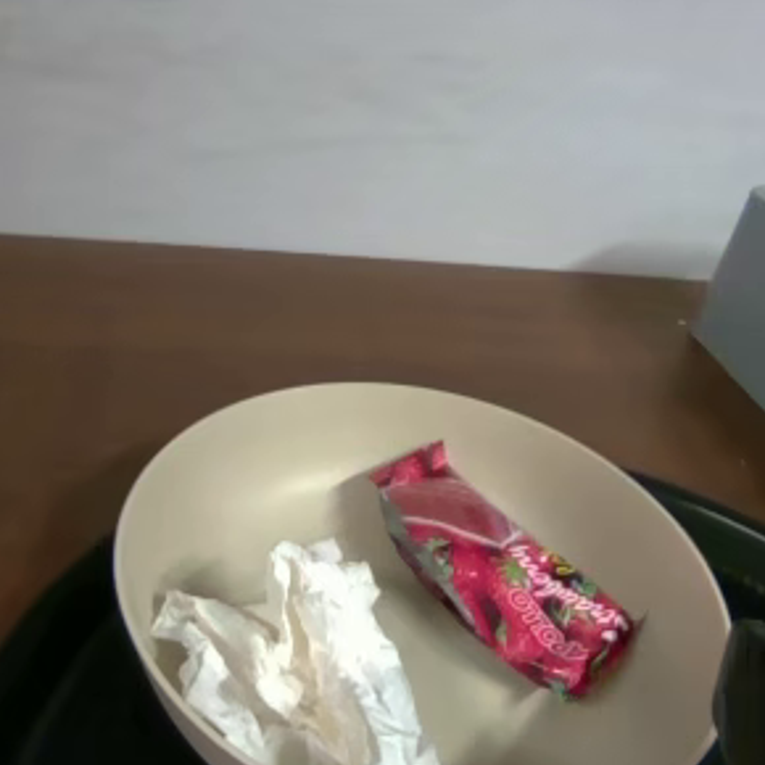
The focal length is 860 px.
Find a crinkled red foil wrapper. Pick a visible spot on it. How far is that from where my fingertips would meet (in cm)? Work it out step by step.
Where the fingertips would meet: pixel (300, 673), depth ≈ 9.5 cm
Crinkled red foil wrapper: pixel (536, 613), depth ≈ 29.7 cm
Ahead = object depth - fingertip depth = 29.7 - 9.5 = 20.2 cm
Right of the fingertips ≈ 8.0 cm
Down from the fingertips ≈ 5.1 cm
Total distance = sqrt(ahead^2 + right^2 + down^2) = sqrt(20.2^2 + 8.0^2 + 5.1^2) = 22.3 cm
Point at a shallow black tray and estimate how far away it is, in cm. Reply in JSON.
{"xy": [69, 763], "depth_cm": 25.8}
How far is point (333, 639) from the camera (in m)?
0.254
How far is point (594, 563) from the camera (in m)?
0.341
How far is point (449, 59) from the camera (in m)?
0.560
